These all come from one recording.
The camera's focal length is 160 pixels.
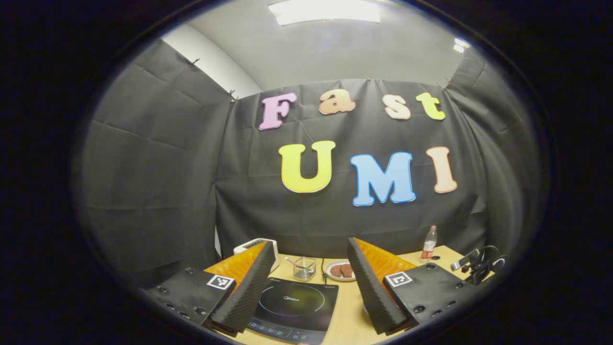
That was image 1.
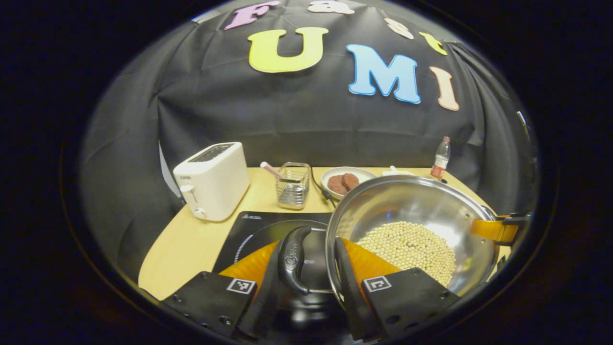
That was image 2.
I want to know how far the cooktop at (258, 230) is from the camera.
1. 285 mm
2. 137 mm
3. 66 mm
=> 1
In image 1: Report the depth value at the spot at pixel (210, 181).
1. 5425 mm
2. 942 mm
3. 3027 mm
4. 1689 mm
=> 2
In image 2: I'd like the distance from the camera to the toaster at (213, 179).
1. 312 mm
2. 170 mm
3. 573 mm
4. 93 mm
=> 1
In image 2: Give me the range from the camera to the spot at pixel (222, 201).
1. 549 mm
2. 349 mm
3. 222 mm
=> 2
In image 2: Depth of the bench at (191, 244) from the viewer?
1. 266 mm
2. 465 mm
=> 1
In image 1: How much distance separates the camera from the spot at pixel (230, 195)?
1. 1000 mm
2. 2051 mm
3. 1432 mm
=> 1
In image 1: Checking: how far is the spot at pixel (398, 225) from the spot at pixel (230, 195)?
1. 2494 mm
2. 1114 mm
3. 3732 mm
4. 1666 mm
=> 2
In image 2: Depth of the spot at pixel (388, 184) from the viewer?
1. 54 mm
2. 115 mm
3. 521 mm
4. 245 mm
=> 4
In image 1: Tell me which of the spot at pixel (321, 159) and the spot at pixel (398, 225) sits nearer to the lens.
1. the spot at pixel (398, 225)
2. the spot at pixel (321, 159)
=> 1
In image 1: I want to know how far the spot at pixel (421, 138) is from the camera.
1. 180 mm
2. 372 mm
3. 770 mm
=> 3
